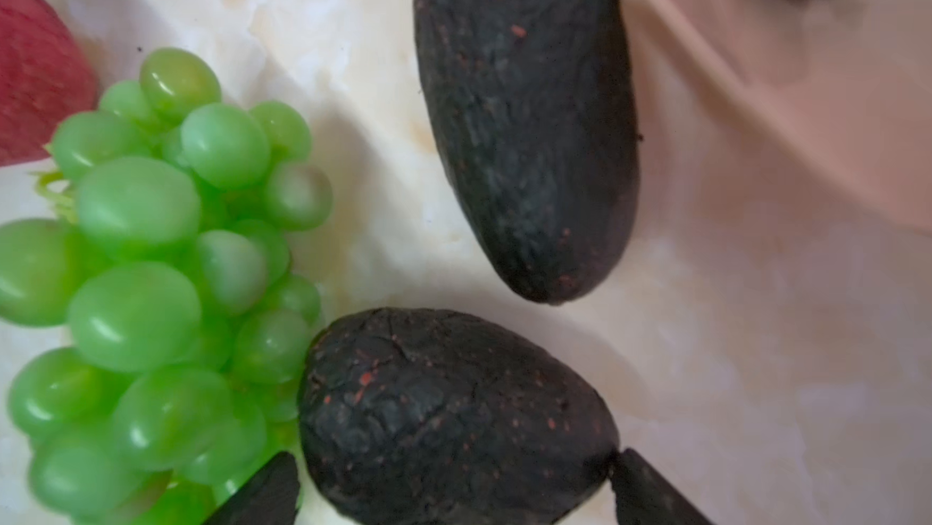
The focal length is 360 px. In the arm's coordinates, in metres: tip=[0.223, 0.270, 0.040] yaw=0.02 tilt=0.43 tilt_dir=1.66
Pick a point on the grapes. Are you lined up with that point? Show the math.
Grapes: at (136, 306)
Where the gripper would land: (447, 468)
Offset right in the picture ≈ -0.055 m
Offset up in the picture ≈ 0.045 m
Picture right, in the arm's axes = (cos(yaw), sin(yaw)) = (cos(0.02), sin(0.02)) = (1.000, 0.020)
Picture up, in the arm's axes = (-sin(yaw), cos(yaw)) = (-0.020, 1.000)
Move = offset right * picture right + offset up * picture up = -0.055 * (1.000, 0.020) + 0.045 * (-0.020, 1.000) = (-0.056, 0.044) m
New position = tip + move = (0.223, 0.270) + (-0.056, 0.044) = (0.167, 0.314) m
Distance to move = sqrt((-0.056)^2 + 0.044^2) = 0.071 m
Lined up (within 0.02 m)? 0.071 >= 0.02, so no
